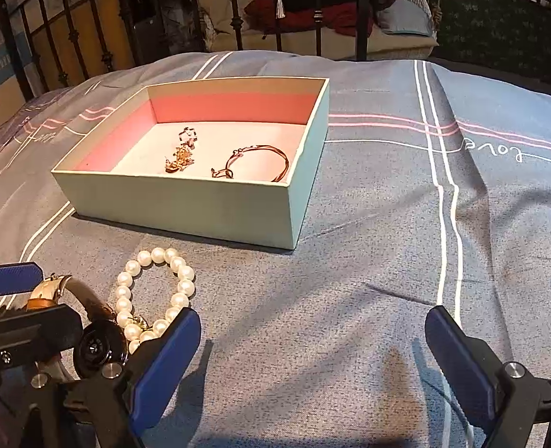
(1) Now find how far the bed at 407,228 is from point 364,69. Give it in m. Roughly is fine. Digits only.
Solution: 0.28
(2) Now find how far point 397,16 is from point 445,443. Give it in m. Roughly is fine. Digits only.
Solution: 1.51
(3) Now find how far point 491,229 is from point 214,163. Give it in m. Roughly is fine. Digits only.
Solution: 0.22
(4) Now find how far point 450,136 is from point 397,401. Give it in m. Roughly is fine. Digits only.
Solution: 0.24
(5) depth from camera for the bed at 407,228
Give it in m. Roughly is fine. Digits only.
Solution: 0.16
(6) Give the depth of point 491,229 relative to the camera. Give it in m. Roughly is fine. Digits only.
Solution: 0.15
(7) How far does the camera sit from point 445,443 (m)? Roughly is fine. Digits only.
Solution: 0.08
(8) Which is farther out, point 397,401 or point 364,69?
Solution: point 364,69
